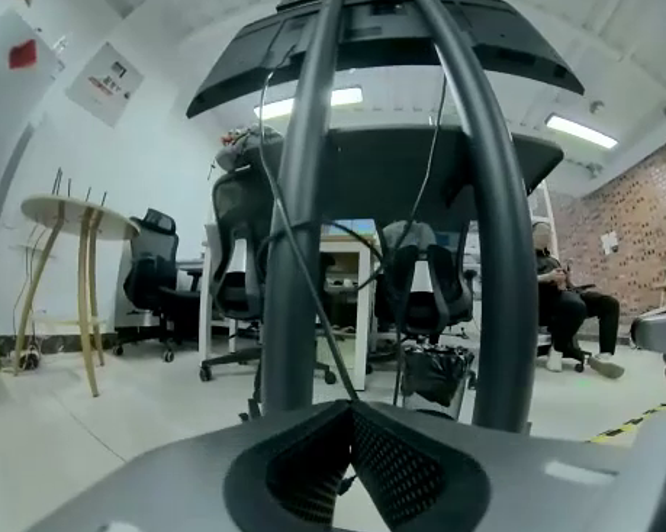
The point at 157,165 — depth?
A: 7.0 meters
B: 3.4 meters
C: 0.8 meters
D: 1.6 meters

D

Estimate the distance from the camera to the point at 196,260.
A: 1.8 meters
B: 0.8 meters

A

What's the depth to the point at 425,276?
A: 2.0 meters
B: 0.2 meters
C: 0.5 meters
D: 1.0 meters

D

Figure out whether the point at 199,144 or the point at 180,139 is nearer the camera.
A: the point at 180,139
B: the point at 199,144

A

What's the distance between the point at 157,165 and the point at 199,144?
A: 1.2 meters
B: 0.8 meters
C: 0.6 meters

B

